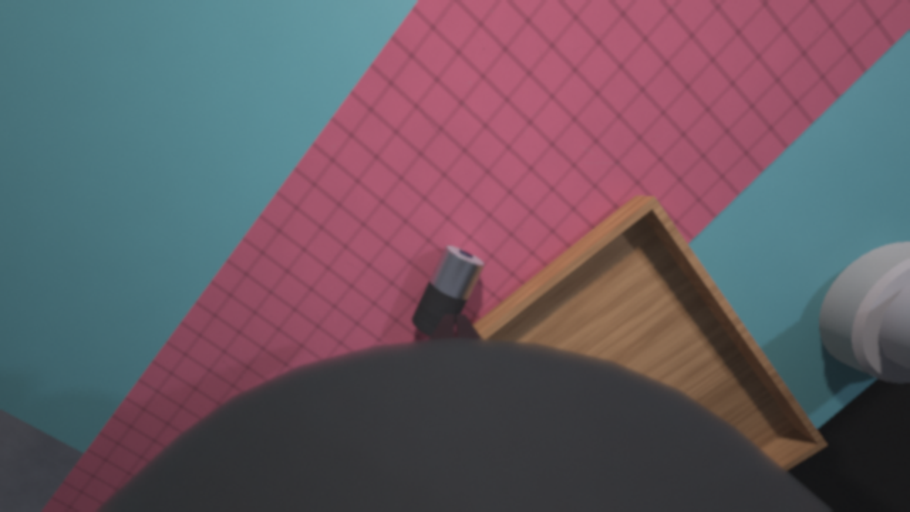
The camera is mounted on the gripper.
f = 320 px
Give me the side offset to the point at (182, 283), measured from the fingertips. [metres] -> 0.171 to the left
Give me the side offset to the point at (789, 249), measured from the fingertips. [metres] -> 0.215 to the right
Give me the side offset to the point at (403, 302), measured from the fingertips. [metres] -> 0.033 to the left
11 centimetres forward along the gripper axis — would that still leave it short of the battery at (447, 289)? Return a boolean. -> False
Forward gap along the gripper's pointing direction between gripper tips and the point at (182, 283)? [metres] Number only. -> 0.083
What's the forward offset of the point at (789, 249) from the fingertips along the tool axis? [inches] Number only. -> 3.5
